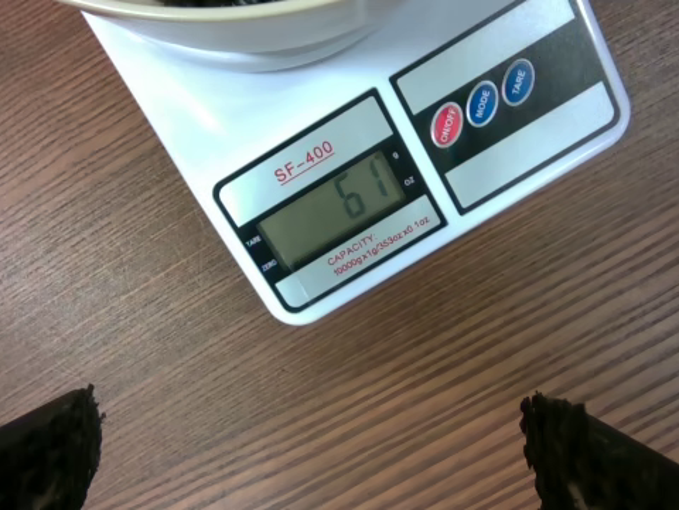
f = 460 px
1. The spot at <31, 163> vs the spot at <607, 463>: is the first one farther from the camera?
yes
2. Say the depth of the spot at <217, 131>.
15.7 centimetres
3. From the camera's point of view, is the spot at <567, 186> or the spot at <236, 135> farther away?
the spot at <567, 186>
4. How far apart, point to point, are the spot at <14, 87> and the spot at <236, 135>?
9.7 centimetres
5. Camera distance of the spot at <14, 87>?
17.5 centimetres
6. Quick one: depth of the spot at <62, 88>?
17.5 centimetres
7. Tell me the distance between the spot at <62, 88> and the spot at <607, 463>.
20.7 centimetres
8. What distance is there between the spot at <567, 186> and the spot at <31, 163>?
21.4 centimetres
